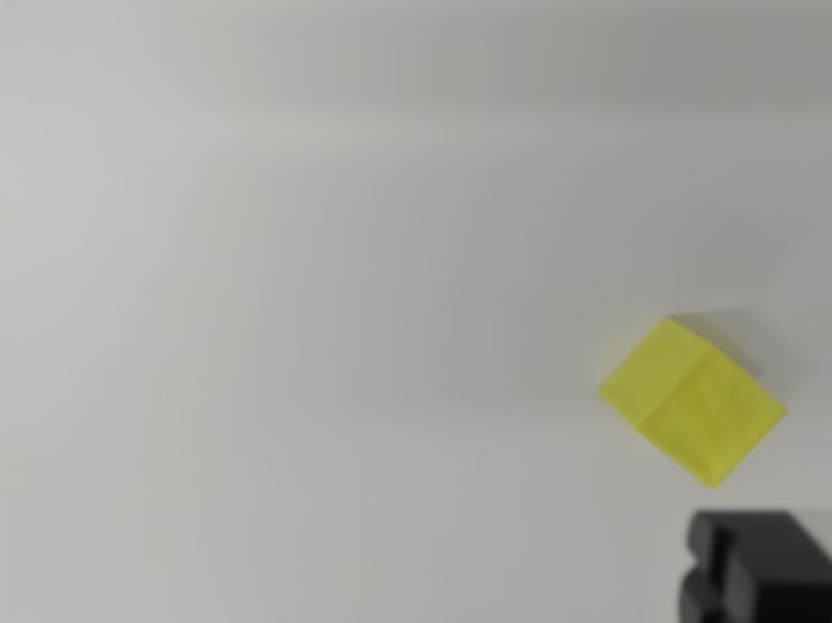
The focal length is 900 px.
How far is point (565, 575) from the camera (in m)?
0.51
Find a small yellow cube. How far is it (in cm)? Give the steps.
Position in the image: (677, 388)
Edges: (654, 444), (730, 359)
Size in pixels = √((730 − 654)² + (444 − 359)²) = 114 px
Physical size ≈ 5.4 cm
Depth = focal length × physical size / size in pixels = 900 × 5.4 / 114 = 42.6 cm
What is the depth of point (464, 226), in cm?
46.4
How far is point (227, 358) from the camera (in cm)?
47.5
